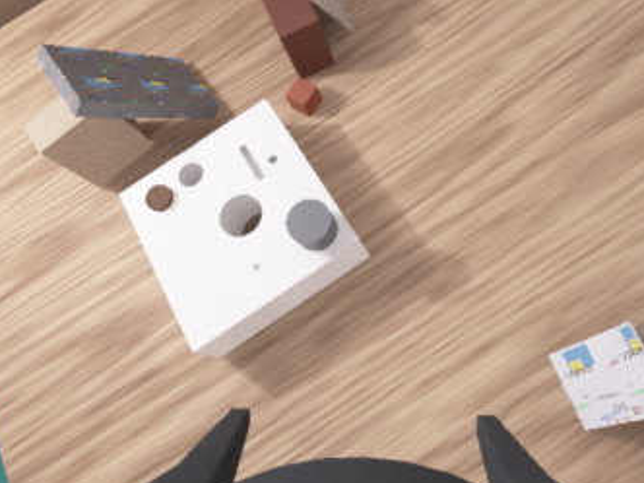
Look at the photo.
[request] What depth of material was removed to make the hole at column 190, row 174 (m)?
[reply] 0.026
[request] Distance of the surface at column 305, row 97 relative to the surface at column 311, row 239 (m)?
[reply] 0.194
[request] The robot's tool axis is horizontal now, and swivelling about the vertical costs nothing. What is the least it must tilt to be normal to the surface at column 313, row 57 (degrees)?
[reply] 0
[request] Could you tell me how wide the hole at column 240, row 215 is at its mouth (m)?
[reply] 0.045
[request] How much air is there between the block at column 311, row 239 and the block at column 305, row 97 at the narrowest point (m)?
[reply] 0.023
